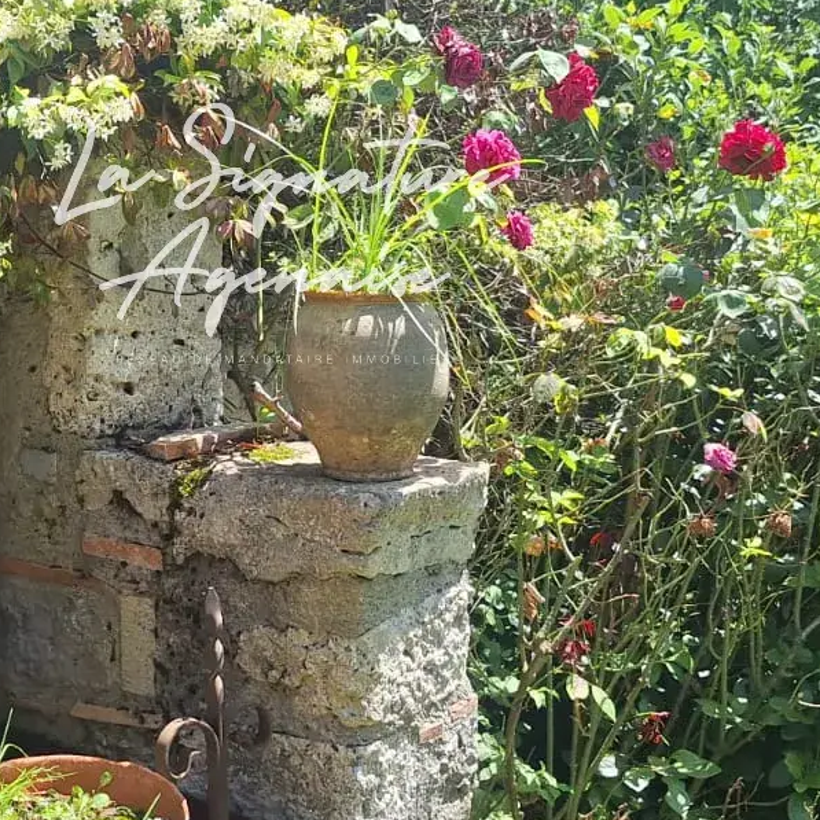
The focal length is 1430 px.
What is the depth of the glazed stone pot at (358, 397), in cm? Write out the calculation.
Opposite edges: (368, 293), (368, 481)
True size ~ 33.2 cm
Size in the image = 481 - 293 = 188 px
Distance from the camera = focal length * true size / size in the image = 1430 * 33.2 / 188 = 252.5 cm
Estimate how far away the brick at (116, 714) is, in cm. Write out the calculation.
Opposite edges: (70, 709), (161, 724)
True size ~ 18.1 cm
Size in the image = sqrt((161 - 70)**2 + (724 - 709)**2) = 92 px
Distance from the camera = focal length * true size / size in the image = 1430 * 18.1 / 92 = 281.3 cm
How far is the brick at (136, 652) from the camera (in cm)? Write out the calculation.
Opposite edges: (136, 593), (136, 696)
True size ~ 20.1 cm
Size in the image = 696 - 593 = 103 px
Distance from the camera = focal length * true size / size in the image = 1430 * 20.1 / 103 = 279.1 cm
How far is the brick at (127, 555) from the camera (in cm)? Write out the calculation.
Opposite edges: (81, 544), (163, 561)
True size ~ 16.5 cm
Size in the image = sqrt((163 - 81)**2 + (561 - 544)**2) = 84 px
Distance from the camera = focal length * true size / size in the image = 1430 * 16.5 / 84 = 280.9 cm
